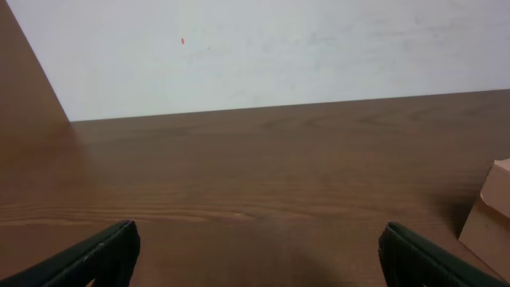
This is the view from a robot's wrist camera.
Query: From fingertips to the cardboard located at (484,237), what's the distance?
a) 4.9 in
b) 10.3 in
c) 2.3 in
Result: b)
